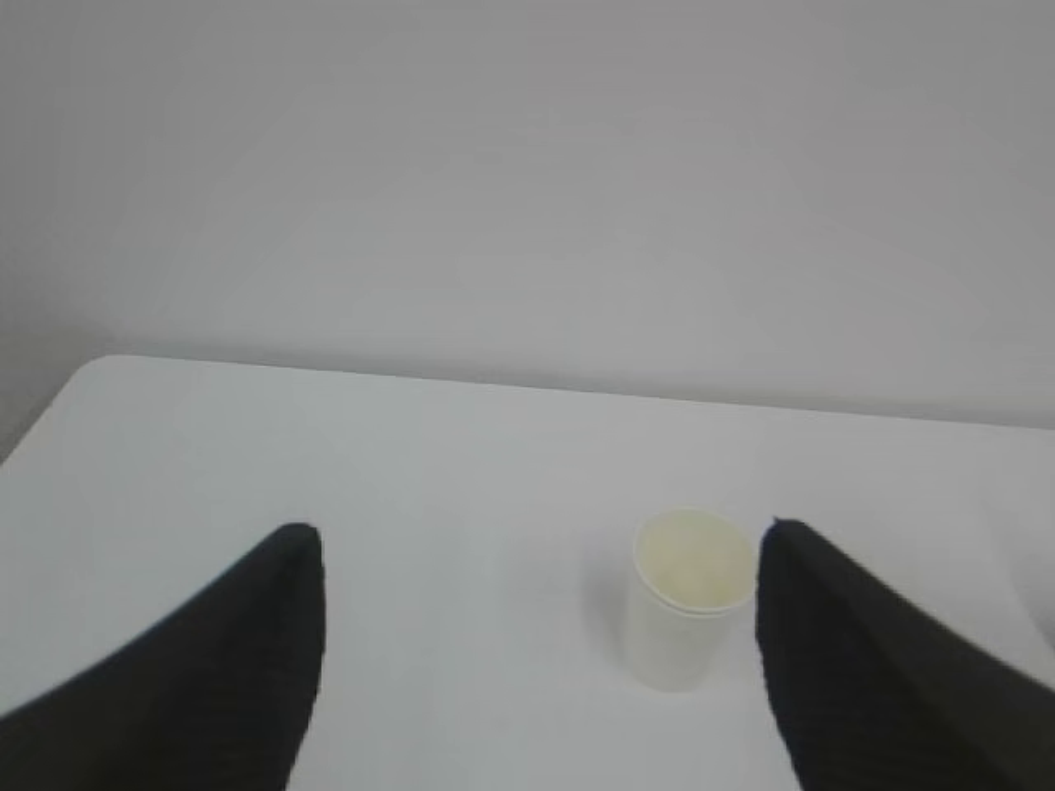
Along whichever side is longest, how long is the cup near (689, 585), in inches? 4.1 in
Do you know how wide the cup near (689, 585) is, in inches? 2.4 in
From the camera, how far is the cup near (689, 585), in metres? 0.450 m
